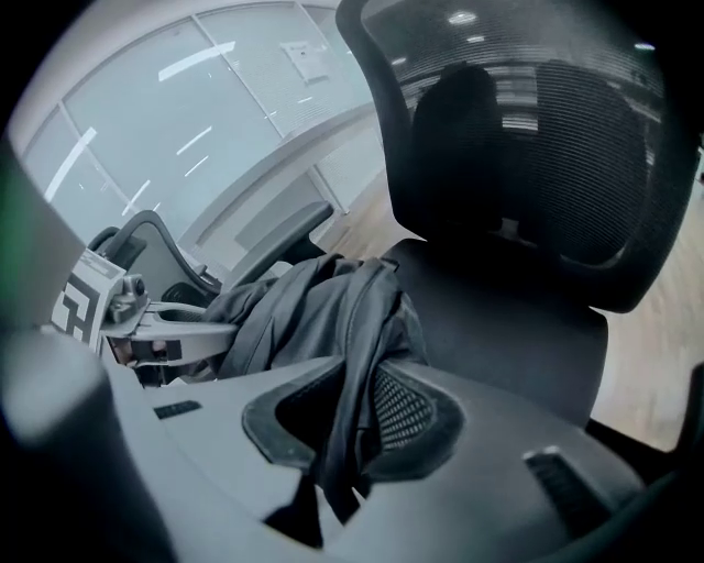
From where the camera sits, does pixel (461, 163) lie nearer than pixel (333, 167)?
Yes.
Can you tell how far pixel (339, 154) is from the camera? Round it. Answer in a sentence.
Measured from the camera, pixel (339, 154) is 133 centimetres away.
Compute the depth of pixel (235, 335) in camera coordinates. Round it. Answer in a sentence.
From the viewpoint of this photo, pixel (235, 335) is 14 centimetres away.
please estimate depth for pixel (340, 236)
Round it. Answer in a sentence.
Looking through the camera, pixel (340, 236) is about 137 centimetres away.
